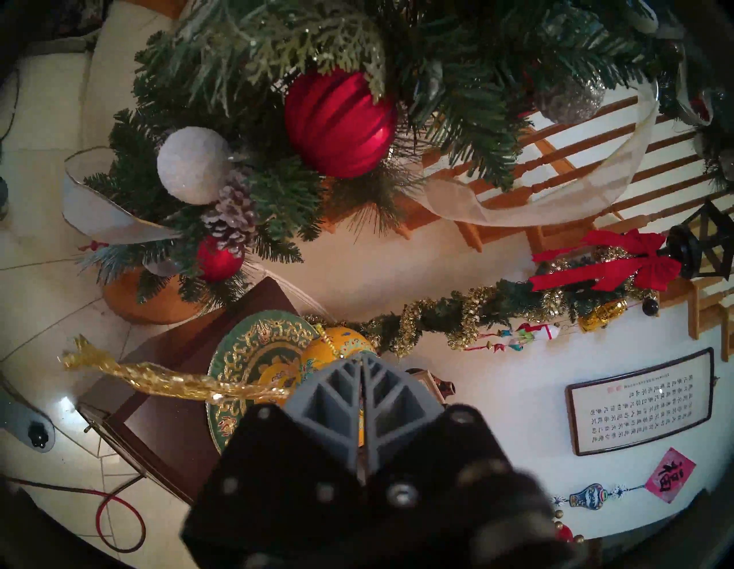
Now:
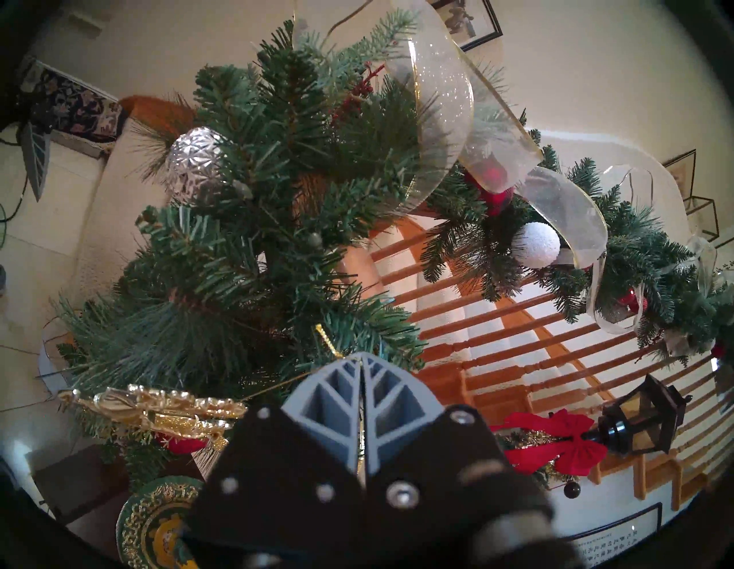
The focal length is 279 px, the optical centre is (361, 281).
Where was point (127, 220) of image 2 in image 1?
[127, 93]
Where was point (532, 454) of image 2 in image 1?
[614, 267]
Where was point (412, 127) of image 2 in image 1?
out of view
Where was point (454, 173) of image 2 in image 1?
out of view
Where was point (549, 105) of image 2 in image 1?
out of view
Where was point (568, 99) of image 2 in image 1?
out of view
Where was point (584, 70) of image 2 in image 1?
out of view
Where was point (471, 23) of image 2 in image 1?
out of view
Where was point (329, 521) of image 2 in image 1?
on the gripper
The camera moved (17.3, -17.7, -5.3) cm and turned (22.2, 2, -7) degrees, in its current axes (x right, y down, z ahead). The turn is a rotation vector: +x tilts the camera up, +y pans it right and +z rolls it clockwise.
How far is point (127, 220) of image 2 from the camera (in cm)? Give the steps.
In image 1: (127, 93)
Lens distortion: too large to triangulate
Estimated depth ≈ 103.6 cm
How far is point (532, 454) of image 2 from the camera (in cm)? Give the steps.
In image 1: (614, 267)
Lens distortion: too large to triangulate
Estimated depth ≈ 67.1 cm
